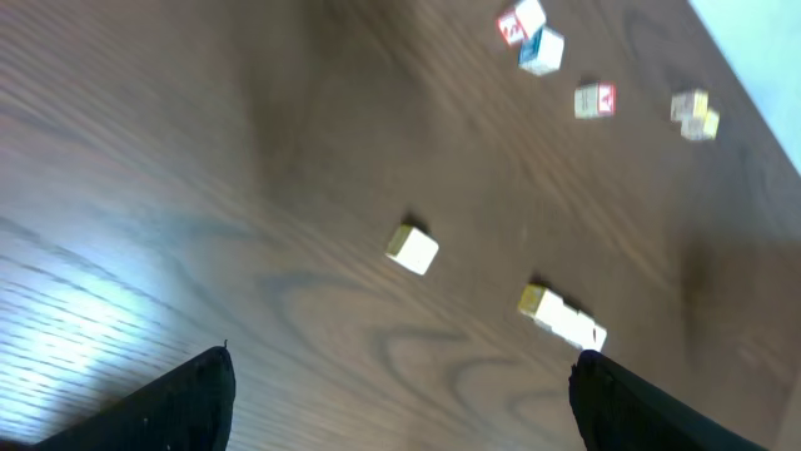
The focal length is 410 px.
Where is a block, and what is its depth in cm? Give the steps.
Pixel: (413, 248)
Edge pixels: (393, 237), (431, 260)
Span in the image = sqrt((431 - 393)**2 + (260 - 237)**2) = 44 px
Physical span ~ 3.8 cm
Distance = focal length * physical span / span in the image = 410 * 3.8 / 44 = 35.4 cm
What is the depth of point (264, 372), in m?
0.33
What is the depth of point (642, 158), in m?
0.53
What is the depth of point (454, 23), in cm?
38.1
